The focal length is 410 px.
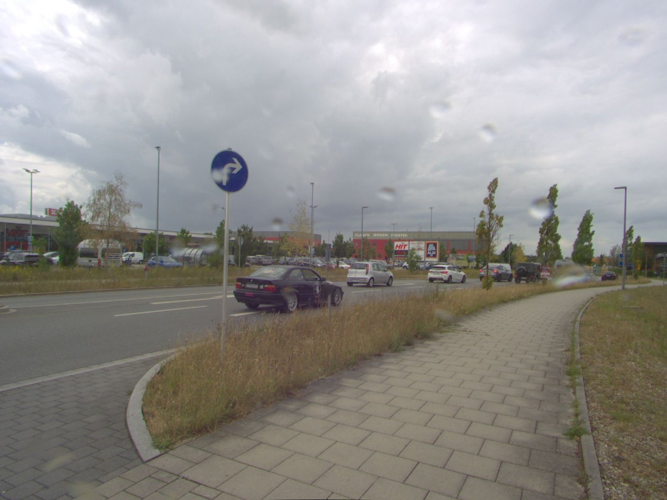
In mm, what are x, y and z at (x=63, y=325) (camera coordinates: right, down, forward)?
(-5790, 1553, 8521)

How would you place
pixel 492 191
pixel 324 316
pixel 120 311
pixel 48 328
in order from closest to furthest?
pixel 48 328 → pixel 324 316 → pixel 120 311 → pixel 492 191

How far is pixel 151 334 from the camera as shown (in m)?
8.04

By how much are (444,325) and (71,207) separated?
2874cm

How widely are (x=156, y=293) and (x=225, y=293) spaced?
9.12ft

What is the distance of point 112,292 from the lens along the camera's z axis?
16.6 m

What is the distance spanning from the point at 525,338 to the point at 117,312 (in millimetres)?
9847

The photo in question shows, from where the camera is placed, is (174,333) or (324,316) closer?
(174,333)

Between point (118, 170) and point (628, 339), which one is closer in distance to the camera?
point (628, 339)

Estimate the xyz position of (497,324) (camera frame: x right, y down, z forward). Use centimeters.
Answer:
(408, 181, 1036)

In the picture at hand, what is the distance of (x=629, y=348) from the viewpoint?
295 inches

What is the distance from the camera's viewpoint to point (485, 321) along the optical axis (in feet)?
35.6

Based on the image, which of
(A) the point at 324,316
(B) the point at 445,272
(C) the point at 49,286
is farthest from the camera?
(B) the point at 445,272

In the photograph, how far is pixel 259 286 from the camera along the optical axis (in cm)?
1125

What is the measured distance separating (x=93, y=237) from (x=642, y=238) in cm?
7143

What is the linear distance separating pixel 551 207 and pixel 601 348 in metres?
25.8

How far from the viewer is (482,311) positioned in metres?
13.2

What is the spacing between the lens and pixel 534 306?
15.9 metres

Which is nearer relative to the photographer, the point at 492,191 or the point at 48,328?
the point at 48,328

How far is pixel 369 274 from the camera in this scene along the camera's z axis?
947 inches

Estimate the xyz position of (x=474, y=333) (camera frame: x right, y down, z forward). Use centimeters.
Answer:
(307, 175, 905)

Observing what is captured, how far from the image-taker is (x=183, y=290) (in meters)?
18.3

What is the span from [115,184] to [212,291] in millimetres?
12776
